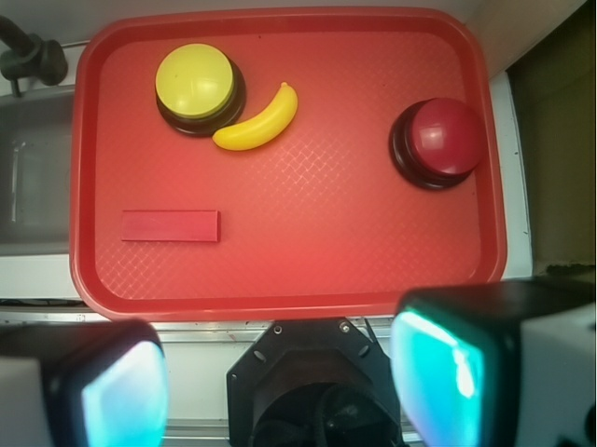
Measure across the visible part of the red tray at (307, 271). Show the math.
Physical size ~ 41.0 cm
Edges: (72, 172), (497, 154)
Apparent size = sqrt((497 - 72)**2 + (172 - 154)**2) = 425 px
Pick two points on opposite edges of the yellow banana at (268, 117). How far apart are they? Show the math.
Physical size ~ 8.5 cm
Edges: (225, 149), (297, 97)
Apparent size = sqrt((297 - 225)**2 + (149 - 97)**2) = 89 px
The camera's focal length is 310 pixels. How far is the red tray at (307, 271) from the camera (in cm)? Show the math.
Depth = focal length * physical size / apparent size = 310 * 41.0 / 425 = 29.9 cm
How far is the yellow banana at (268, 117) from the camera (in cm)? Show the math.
Depth = focal length * physical size / apparent size = 310 * 8.5 / 89 = 29.6 cm
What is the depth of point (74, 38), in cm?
31.2
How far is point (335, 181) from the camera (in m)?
0.297
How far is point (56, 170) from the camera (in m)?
0.300
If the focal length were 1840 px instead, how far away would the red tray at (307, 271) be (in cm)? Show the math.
Depth = focal length * physical size / apparent size = 1840 * 41.0 / 425 = 177.5 cm
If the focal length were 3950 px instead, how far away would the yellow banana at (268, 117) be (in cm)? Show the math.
Depth = focal length * physical size / apparent size = 3950 * 8.5 / 89 = 377.2 cm
